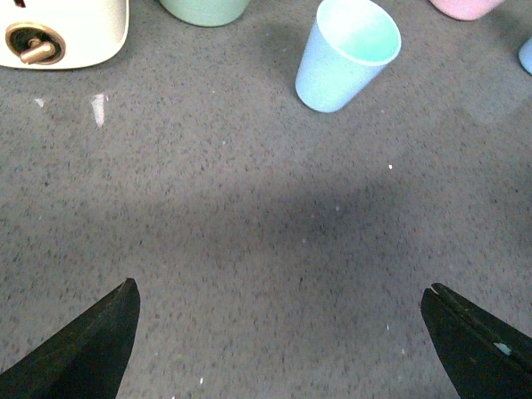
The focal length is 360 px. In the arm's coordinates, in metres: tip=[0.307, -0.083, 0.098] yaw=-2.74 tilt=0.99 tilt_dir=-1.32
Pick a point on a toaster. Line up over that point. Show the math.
Toaster: at (56, 35)
Where the gripper would land: (199, 350)
Offset right in the image ≈ -0.128 m
Offset up in the image ≈ 0.204 m
Image right, in the arm's axes = (cos(yaw), sin(yaw)) = (cos(-2.74), sin(-2.74)) = (-0.920, -0.391)
Image up, in the arm's axes = (-sin(yaw), cos(yaw)) = (0.391, -0.920)
Move = offset right × image right + offset up × image up = -0.128 × (-0.920, -0.391) + 0.204 × (0.391, -0.920) = (0.198, -0.138) m
New position = tip + move = (0.307, -0.083) + (0.198, -0.138) = (0.505, -0.221) m
Length of the move = √(0.198² + (-0.138)²) = 0.241 m
Lined up before the move (within 0.02 m)? 0.241 ≥ 0.02, so no
